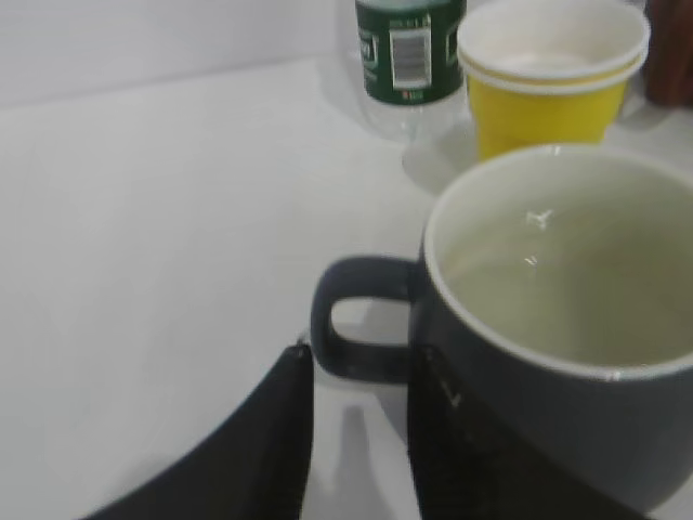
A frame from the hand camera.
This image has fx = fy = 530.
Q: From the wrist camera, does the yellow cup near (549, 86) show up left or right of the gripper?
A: right
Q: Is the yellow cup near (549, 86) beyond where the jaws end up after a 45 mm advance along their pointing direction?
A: yes
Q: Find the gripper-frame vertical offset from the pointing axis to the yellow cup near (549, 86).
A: 59 mm up
